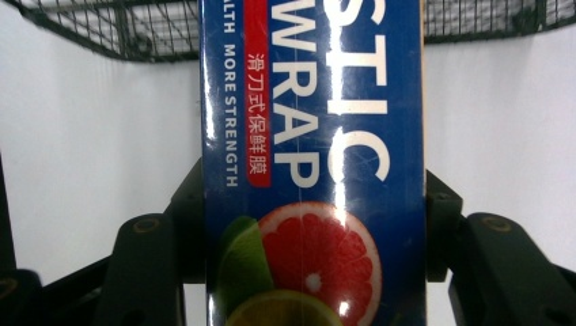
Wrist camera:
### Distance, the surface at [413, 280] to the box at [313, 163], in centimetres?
~4.0 cm

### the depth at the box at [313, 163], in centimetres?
The box at [313, 163] sits about 7.1 cm away.

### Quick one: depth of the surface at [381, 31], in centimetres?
Roughly 7.2 cm from the viewpoint.

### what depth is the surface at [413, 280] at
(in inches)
Close to 2.9 in.

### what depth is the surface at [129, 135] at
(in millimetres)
I'd estimate 220 mm.

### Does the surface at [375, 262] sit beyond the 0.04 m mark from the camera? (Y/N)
Y.

